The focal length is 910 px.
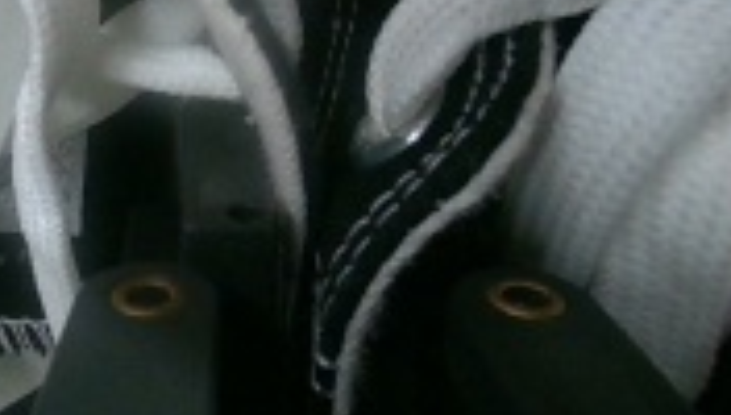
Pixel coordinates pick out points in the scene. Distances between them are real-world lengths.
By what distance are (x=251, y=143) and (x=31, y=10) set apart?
2.6 cm

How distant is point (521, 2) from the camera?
0.286 ft

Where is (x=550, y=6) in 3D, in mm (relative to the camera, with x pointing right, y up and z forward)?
(17, 19, 88)

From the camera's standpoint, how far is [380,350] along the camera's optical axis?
0.275 ft

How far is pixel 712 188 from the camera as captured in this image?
87 mm

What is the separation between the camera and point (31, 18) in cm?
8.0

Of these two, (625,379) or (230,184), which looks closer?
(625,379)

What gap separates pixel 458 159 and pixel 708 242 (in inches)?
0.89

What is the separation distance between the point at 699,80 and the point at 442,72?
2.2 centimetres

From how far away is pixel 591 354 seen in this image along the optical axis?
7.1cm

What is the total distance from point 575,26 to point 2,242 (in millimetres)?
67

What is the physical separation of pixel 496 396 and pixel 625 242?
26 mm

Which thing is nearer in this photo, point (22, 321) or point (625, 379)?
point (625, 379)

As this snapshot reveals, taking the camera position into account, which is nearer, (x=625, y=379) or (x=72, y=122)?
(x=625, y=379)

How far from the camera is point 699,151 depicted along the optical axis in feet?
0.285

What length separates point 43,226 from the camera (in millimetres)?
88

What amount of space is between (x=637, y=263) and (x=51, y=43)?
0.058 meters

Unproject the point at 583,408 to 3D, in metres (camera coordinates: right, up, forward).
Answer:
(0.014, -0.013, 0.066)

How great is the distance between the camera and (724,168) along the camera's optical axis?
0.087m

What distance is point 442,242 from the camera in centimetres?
8.6

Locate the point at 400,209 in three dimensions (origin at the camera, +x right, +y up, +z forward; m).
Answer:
(0.003, 0.000, 0.085)
